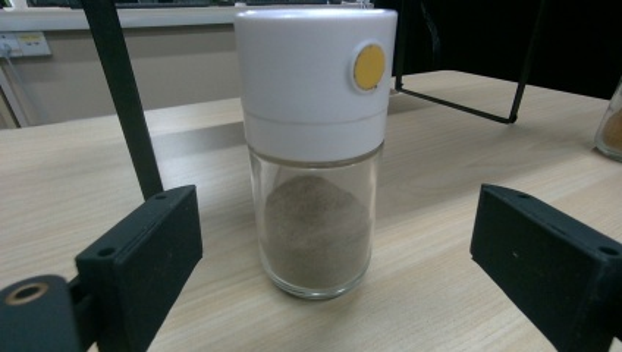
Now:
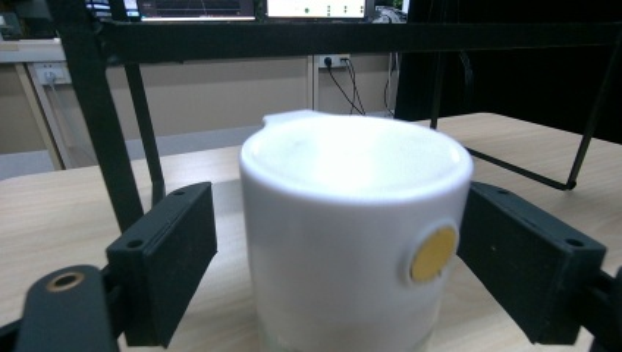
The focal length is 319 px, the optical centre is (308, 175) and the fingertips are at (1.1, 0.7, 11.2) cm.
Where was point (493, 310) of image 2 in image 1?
[441, 200]
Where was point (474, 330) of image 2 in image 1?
[425, 213]
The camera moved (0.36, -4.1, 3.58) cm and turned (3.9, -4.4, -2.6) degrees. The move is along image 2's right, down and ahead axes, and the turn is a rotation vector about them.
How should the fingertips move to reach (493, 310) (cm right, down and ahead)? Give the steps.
Match in image 1: (441, 200)
Lens distortion: small
Without the rotation = (441, 200) rotated by (-3.9, 4.4, 2.6) degrees = (470, 230)
Shift in y = 230 − 310 = -80 px
Pixels from centre = 230 − 175 = 55 px
Depth = (focal length × move down − pixels from centre × move ahead) / shift = (319 × (-4.1) − 55 × 3.58) / (-80) = (-1307.9 − 196.9) / (-80) = -1504.8 / (-80) = 18.8 cm
Right of the camera ≈ 11.0 cm
Down from the camera ≈ 8.1 cm
Offset = (right, down, depth) − fingertips = (11.0, 8.1, 18.8) − (1.1, 0.7, 11.2) = (9.9, 7.4, 7.6) cm
Is that point where the fingertips would close? no
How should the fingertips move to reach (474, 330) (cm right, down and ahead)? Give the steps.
Match in image 1: (425, 213)
Lens distortion: small
Without the rotation = (425, 213) rotated by (-3.9, 4.4, 2.6) degrees = (453, 243)
Shift in y = 243 − 330 = -87 px
Pixels from centre = 243 − 175 = 68 px
Depth = (focal length × move down − pixels from centre × move ahead) / shift = (319 × (-4.1) − 68 × 3.58) / (-87) = (-1307.9 − 243.44) / (-87) = -1551.34 / (-87) = 17.8 cm
Right of the camera ≈ 9.4 cm
Down from the camera ≈ 8.8 cm
Offset = (right, down, depth) − fingertips = (9.4, 8.8, 17.8) − (1.1, 0.7, 11.2) = (8.3, 8.1, 6.6) cm
Is that point where the fingertips would close? no
